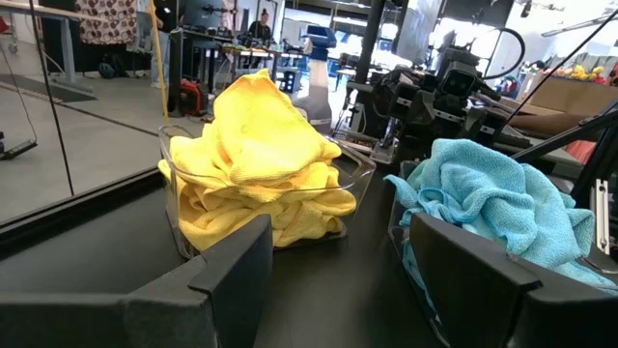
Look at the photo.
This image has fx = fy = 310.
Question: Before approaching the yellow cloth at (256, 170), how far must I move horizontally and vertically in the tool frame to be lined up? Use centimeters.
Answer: 6.3 centimeters to the left / 3.9 centimeters down.

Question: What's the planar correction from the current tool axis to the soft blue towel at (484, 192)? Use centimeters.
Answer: 14.7 centimeters to the right / 5.5 centimeters down.

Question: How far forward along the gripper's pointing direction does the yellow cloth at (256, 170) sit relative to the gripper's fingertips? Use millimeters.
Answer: 183 millimeters.

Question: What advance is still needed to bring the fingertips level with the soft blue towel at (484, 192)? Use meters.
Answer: 0.167 meters.

